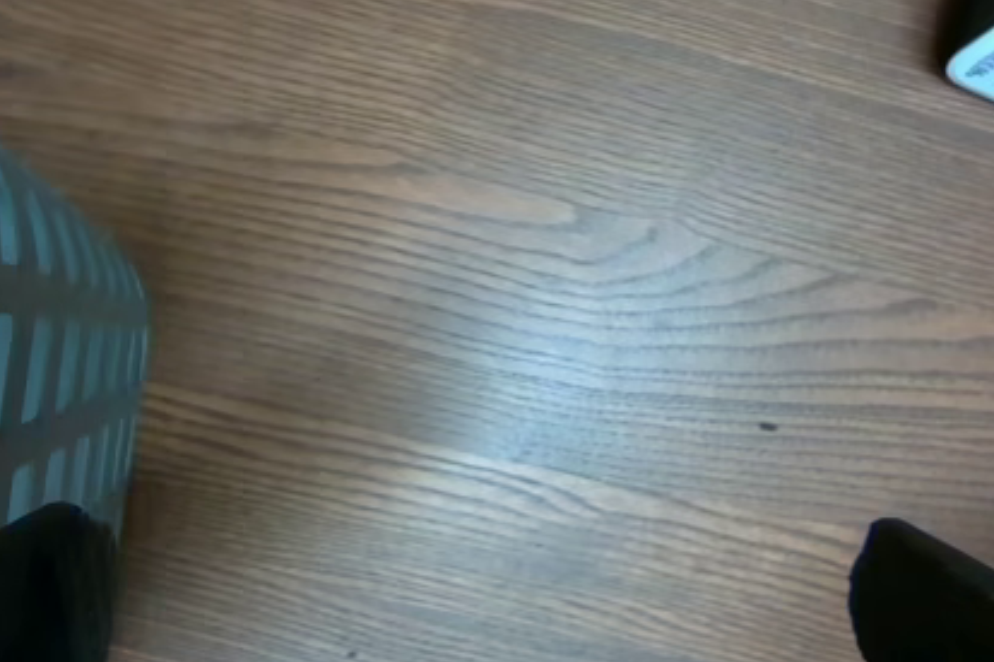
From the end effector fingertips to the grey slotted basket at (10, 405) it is fourteen centimetres.
